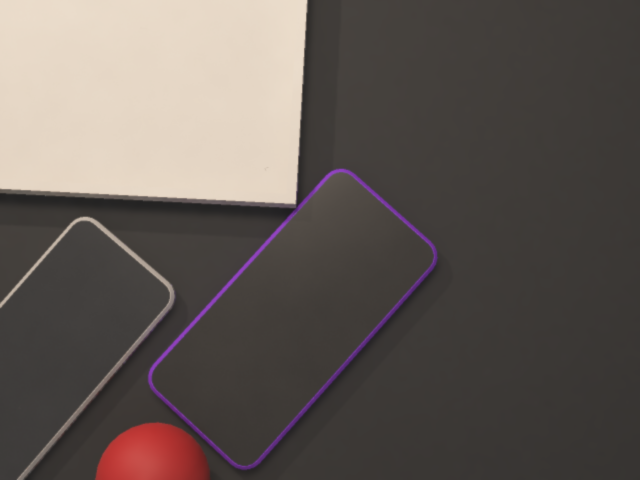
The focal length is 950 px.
In this picture, how far from the camera is the phone at column 292, row 318? Use a full sentence.
Seen from the camera, the phone at column 292, row 318 lies at a depth of 505 millimeters.
In this picture, how far from the camera is point column 140, row 167? Use a full sentence.
Seen from the camera, point column 140, row 167 lies at a depth of 520 millimeters.
In this picture, how far from the camera is point column 239, row 293? Use a full sentence.
Seen from the camera, point column 239, row 293 lies at a depth of 506 millimeters.
In this picture, how far from the camera is point column 475, row 422? Use a full sentence.
Seen from the camera, point column 475, row 422 lies at a depth of 506 millimeters.
In this picture, how far from the camera is point column 521, row 301? Use a full sentence.
Seen from the camera, point column 521, row 301 lies at a depth of 514 millimeters.
